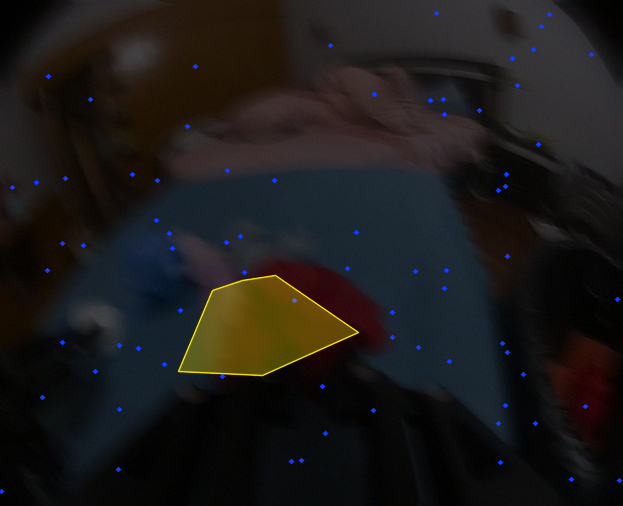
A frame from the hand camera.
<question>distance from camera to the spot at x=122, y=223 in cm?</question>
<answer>38.4 cm</answer>
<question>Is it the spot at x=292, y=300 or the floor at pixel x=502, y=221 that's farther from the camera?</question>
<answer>the floor at pixel x=502, y=221</answer>
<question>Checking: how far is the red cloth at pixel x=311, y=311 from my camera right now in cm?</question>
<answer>7.9 cm</answer>
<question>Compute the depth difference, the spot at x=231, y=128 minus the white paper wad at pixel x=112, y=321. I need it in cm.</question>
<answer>84.5 cm</answer>
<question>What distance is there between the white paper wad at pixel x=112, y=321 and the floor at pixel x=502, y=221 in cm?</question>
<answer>165.1 cm</answer>
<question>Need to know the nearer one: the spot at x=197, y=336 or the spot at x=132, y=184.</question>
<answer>the spot at x=197, y=336</answer>
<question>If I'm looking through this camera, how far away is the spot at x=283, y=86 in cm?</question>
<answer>280.4 cm</answer>
